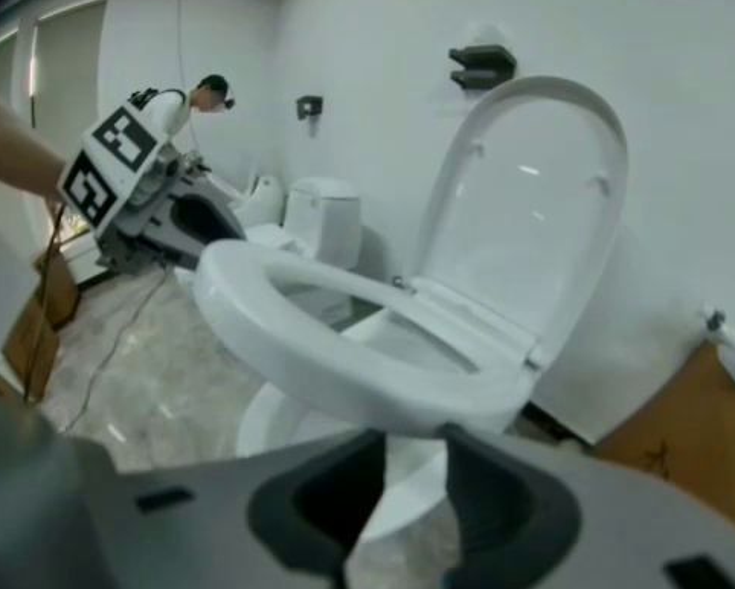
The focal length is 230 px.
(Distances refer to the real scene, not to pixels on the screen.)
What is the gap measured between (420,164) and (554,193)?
0.572m

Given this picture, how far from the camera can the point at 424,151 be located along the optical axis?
749mm

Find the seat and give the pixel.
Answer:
(301, 337)

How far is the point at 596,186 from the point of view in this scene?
253 millimetres

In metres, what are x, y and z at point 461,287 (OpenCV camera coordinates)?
(0.216, -0.019, 0.502)

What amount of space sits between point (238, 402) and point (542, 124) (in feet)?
3.932

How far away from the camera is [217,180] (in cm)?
186.9

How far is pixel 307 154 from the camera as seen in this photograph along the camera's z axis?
4.902 feet

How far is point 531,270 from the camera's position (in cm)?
37.1

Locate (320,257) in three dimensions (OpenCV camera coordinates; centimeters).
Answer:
(-18.3, -14.6, 91.1)

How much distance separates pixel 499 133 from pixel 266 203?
5.283ft

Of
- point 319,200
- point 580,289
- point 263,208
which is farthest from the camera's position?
point 263,208

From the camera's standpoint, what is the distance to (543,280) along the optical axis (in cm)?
35.3

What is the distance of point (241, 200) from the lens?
1553mm

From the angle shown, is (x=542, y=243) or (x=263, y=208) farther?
(x=263, y=208)

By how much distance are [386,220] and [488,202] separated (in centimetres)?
65.0

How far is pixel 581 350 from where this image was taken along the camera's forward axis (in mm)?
467

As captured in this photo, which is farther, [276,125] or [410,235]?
[276,125]
